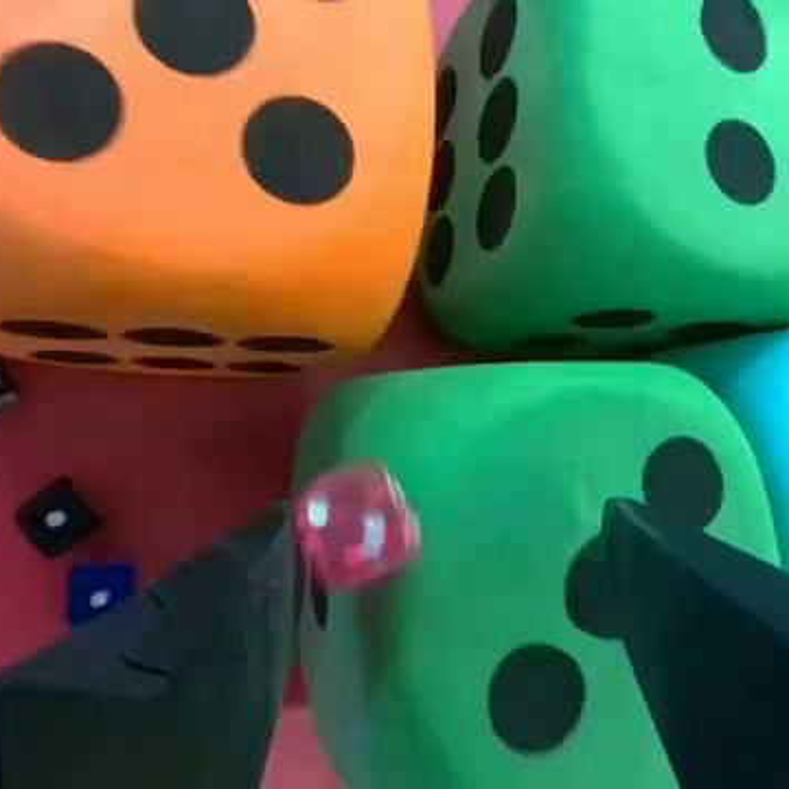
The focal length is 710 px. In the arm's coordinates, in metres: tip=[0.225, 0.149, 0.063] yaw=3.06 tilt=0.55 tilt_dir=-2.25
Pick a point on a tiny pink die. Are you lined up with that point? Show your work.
Tiny pink die: pixel (349, 527)
Going straight down, the gripper lands at: (459, 524)
Error right in the picture ≈ -0.018 m
Error up in the picture ≈ 0.001 m
Picture right, in the arm's axes = (cos(yaw), sin(yaw)) = (cos(3.06), sin(3.06)) = (-0.997, 0.082)
Picture up, in the arm's axes = (-sin(yaw), cos(yaw)) = (-0.082, -0.997)
Move = error right × picture right + error up × picture up = -0.018 × (-0.997, 0.082) + 0.001 × (-0.082, -0.997) = (0.018, -0.002) m
Goal = tip + move = (0.225, 0.149) + (0.018, -0.002) = (0.243, 0.147) m
Distance to move = √(0.018² + (-0.002)²) = 0.018 m
Lined up (within 0.02 m)? 0.018 < 0.02, so yes
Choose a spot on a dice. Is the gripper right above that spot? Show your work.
Dice: pixel (564, 551)
Going straight down, the gripper lands at: (459, 524)
Error right in the picture ≈ 0.017 m
Error up in the picture ≈ -0.004 m
Picture right, in the arm's axes = (cos(yaw), sin(yaw)) = (cos(3.06), sin(3.06)) = (-0.997, 0.082)
Picture up, in the arm's axes = (-sin(yaw), cos(yaw)) = (-0.082, -0.997)
Move = error right × picture right + error up × picture up = 0.017 × (-0.997, 0.082) + (-0.004) × (-0.082, -0.997) = (-0.017, 0.005) m
Goal = tip + move = (0.225, 0.149) + (-0.017, 0.005) = (0.208, 0.154) m
Distance to move = √((-0.017)² + 0.005²) = 0.018 m
Lined up (within 0.02 m)? 0.018 < 0.02, so yes
